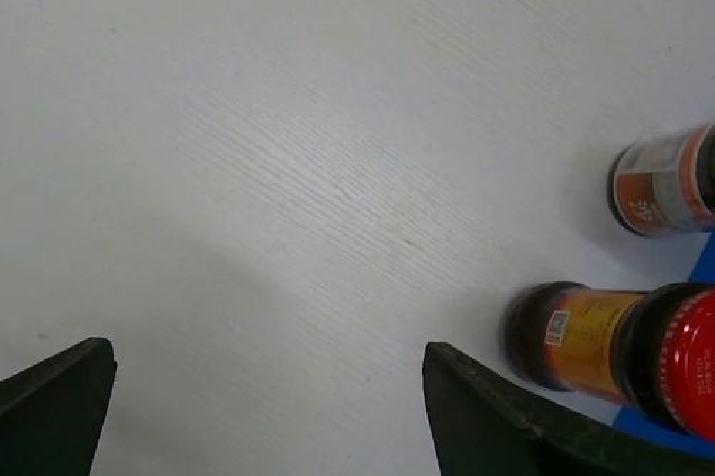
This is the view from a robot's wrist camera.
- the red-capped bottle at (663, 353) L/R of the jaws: right
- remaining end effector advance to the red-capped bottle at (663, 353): 39 millimeters
